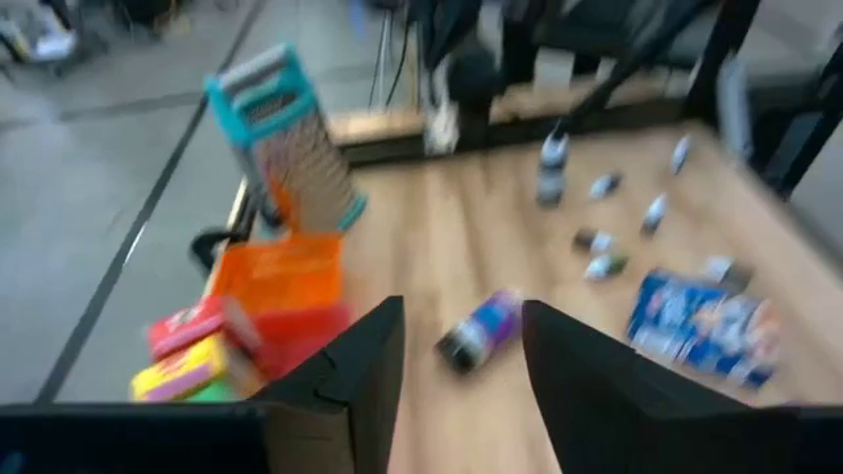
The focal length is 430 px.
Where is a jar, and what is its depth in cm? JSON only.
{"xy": [480, 328], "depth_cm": 43.4}
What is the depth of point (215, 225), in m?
1.933
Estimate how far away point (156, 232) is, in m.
1.956
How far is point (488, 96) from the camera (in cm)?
63.4
